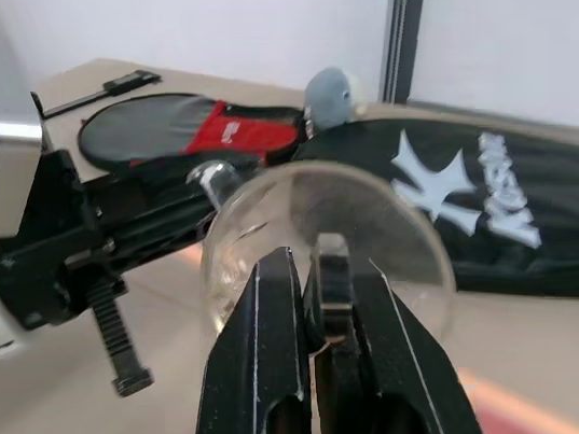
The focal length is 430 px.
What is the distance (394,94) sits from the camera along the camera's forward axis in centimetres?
71.2

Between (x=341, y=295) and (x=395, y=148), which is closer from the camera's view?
(x=341, y=295)

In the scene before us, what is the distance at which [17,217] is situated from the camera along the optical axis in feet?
0.382

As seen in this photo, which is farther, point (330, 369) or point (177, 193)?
point (177, 193)

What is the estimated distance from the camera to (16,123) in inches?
3.86

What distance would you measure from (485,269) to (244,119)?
308 mm

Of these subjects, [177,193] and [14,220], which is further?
[177,193]

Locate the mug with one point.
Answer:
[398,238]

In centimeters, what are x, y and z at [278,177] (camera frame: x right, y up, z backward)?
(-0.4, 1.3, -14.4)

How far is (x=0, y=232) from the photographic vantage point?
0.118m

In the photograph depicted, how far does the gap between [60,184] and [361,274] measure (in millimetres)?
111

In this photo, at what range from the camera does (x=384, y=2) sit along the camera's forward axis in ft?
2.269

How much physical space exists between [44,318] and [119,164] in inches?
12.82

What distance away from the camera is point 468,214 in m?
0.333

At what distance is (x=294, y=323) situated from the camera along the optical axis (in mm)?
68

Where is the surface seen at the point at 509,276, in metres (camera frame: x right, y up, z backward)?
(0.150, -0.041, -0.295)

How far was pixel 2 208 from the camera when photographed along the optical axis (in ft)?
0.364

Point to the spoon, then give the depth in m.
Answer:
(330,282), 0.065 m

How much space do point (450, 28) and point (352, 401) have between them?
70.1cm
